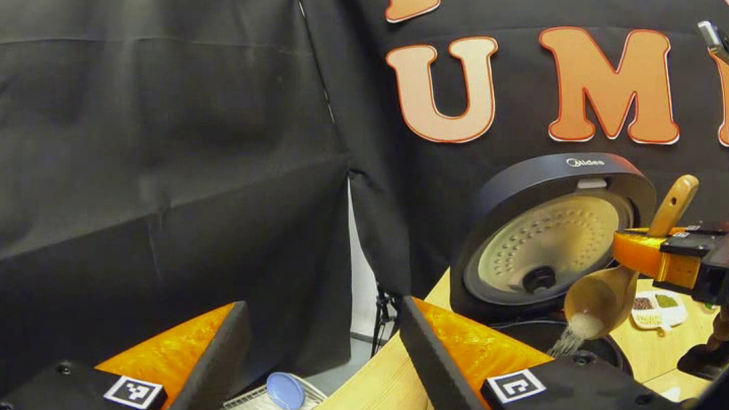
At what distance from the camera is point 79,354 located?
1.144 ft

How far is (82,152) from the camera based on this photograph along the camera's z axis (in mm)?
372

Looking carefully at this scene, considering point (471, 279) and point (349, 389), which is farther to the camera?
point (349, 389)

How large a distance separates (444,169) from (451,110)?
201 mm

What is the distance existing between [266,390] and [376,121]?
4.547 ft

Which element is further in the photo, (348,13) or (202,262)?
(348,13)

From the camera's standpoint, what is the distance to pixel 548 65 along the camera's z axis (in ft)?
2.112

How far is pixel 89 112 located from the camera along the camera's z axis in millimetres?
376

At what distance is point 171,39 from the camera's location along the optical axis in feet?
1.684

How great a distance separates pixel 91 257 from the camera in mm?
386

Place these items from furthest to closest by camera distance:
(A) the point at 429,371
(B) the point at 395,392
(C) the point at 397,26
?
(C) the point at 397,26
(B) the point at 395,392
(A) the point at 429,371

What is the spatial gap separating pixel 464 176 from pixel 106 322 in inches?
37.51

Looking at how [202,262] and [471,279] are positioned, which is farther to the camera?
[202,262]

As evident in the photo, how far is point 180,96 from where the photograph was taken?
55.0cm

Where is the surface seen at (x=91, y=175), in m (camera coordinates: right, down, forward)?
(-0.440, -0.042, 0.389)

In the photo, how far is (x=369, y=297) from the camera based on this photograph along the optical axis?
136.6 cm

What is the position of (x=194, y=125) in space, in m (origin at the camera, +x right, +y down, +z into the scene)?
(-0.351, -0.183, 0.584)

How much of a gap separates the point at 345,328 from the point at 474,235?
123.7 cm

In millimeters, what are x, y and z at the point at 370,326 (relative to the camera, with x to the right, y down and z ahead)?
(47, 679, 1502)

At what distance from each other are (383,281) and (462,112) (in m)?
0.803

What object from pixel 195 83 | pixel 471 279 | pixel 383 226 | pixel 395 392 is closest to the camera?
pixel 471 279

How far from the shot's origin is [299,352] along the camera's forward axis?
1207mm

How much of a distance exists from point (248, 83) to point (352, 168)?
50.2cm
